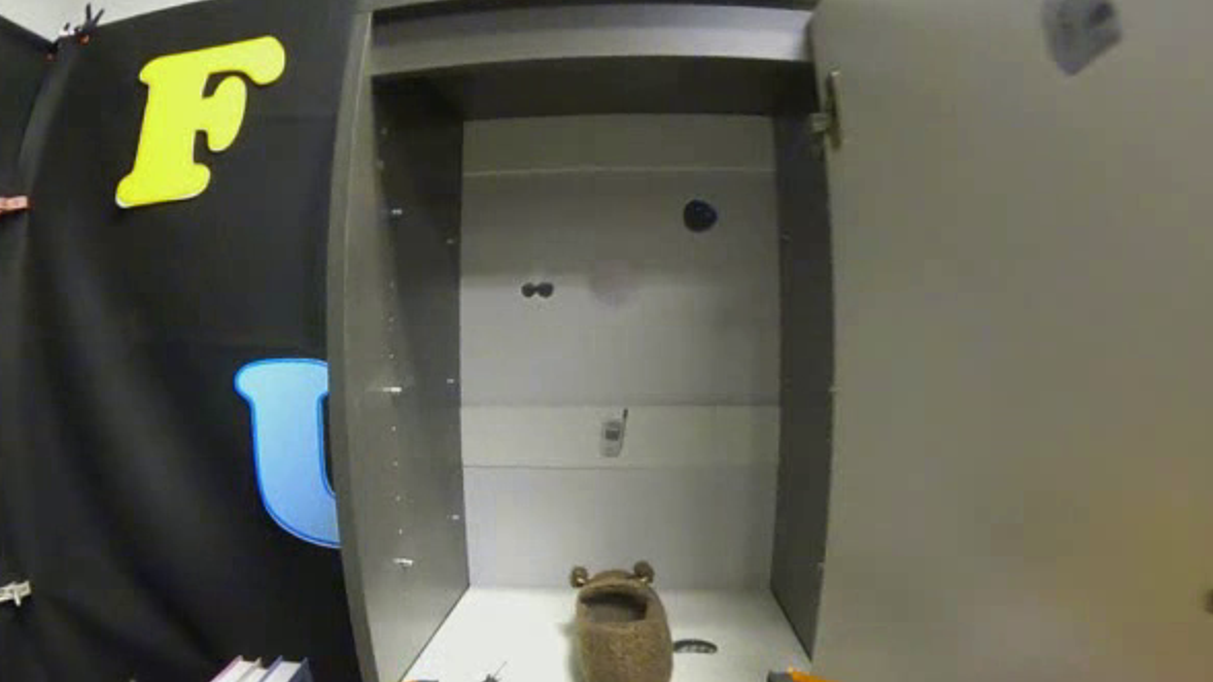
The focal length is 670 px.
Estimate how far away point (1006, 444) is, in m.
0.238
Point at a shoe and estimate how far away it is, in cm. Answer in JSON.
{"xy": [622, 635], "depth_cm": 49.3}
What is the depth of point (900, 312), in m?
0.334
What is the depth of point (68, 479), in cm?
77.1
